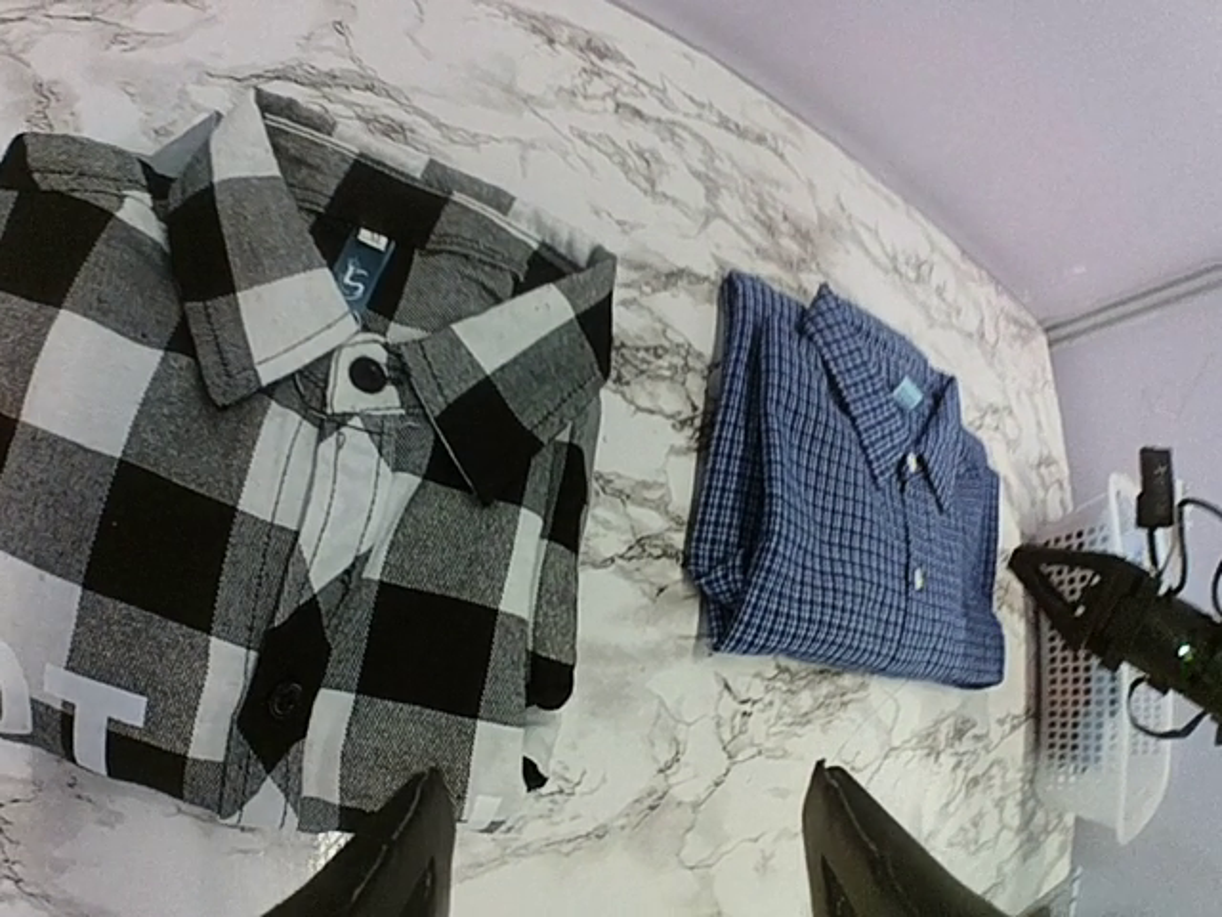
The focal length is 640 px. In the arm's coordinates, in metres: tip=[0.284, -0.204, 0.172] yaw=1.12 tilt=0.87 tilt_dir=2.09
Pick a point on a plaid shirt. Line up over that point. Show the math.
Plaid shirt: pixel (294, 514)
Going straight down, the gripper lands at: (435, 724)
Error right in the image ~ -0.045 m
Error up in the image ~ 0.058 m
Image right, in the arm's axes = (cos(yaw), sin(yaw)) = (cos(1.12), sin(1.12)) = (0.436, 0.900)
Image up, in the arm's axes = (-sin(yaw), cos(yaw)) = (-0.900, 0.436)
Move = error right * image right + error up * image up = -0.045 * (0.436, 0.900) + 0.058 * (-0.900, 0.436) = (-0.072, -0.015) m
New position = tip + move = (0.284, -0.204) + (-0.072, -0.015) = (0.212, -0.219) m
Length of the move = sqrt((-0.072)**2 + (-0.015)**2) = 0.074 m
Already lined up (within 0.02 m)? 0.074 >= 0.02, so no
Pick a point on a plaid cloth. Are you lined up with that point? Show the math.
Plaid cloth: pixel (842, 553)
Going straight down, the gripper lands at: (435, 724)
Error right in the image ~ 0.226 m
Error up in the image ~ 0.066 m
Image right, in the arm's axes = (cos(yaw), sin(yaw)) = (cos(1.12), sin(1.12)) = (0.436, 0.900)
Image up, in the arm's axes = (-sin(yaw), cos(yaw)) = (-0.900, 0.436)
Move = error right * image right + error up * image up = 0.226 * (0.436, 0.900) + 0.066 * (-0.900, 0.436) = (0.039, 0.232) m
New position = tip + move = (0.284, -0.204) + (0.039, 0.232) = (0.323, 0.028) m
Length of the move = sqrt(0.039**2 + 0.232**2) = 0.235 m
Lined up (within 0.02 m)? 0.235 >= 0.02, so no
